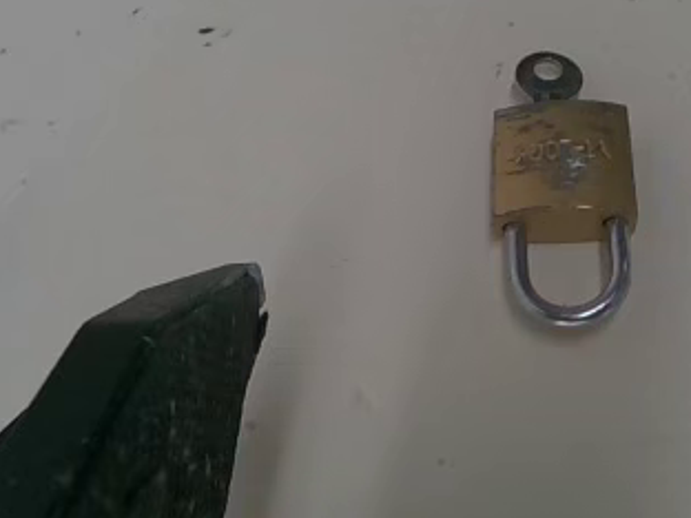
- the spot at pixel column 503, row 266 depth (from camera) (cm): 14
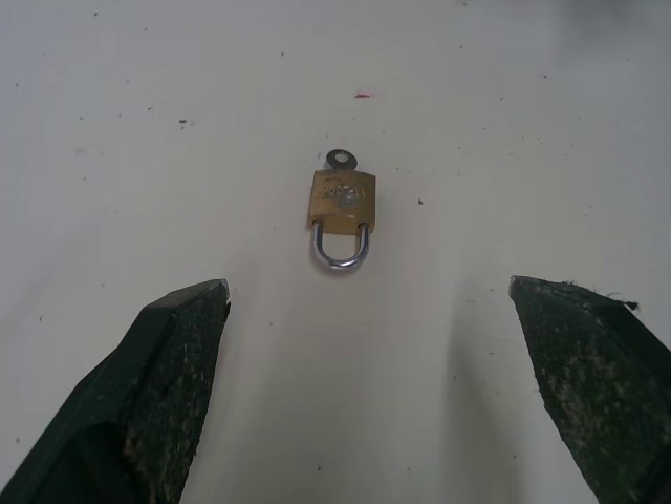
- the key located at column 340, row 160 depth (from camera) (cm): 17
